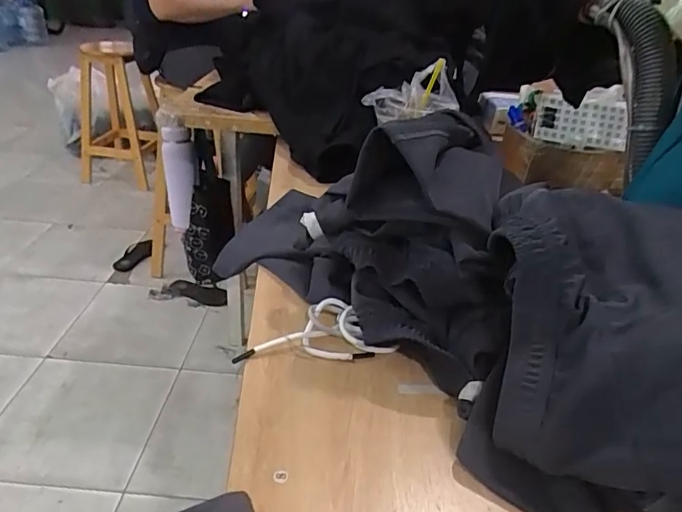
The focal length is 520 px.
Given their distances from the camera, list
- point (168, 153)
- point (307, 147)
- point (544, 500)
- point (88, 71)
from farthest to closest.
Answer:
point (88, 71) → point (168, 153) → point (307, 147) → point (544, 500)

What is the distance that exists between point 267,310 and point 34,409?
111.8 cm

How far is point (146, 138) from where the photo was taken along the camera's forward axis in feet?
8.898

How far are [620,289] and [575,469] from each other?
145 millimetres

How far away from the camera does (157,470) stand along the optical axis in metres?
1.248

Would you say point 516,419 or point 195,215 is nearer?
point 516,419

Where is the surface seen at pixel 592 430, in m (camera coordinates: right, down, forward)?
(0.173, 0.120, 0.357)

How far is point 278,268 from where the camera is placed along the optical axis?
0.643 metres

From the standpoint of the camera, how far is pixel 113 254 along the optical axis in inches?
82.60

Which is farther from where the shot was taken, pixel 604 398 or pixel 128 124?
pixel 128 124

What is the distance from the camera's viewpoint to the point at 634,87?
615mm

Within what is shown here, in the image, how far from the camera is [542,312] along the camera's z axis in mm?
408

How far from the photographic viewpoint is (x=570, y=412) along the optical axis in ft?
1.201

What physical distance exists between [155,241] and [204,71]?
921mm

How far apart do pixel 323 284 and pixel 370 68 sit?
21.51 inches

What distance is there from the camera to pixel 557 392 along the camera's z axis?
0.384 meters

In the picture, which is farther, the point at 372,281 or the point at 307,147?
the point at 307,147

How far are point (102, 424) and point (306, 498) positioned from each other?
3.851ft

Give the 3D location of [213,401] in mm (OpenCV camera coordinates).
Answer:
(-344, 392, 1400)

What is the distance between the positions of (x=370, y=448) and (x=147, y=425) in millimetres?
1121

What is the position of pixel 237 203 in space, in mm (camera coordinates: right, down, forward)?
(-273, -138, 1359)

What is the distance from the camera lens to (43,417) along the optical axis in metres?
1.341

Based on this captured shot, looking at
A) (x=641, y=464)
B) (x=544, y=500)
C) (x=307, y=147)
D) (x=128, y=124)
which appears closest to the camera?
(x=641, y=464)
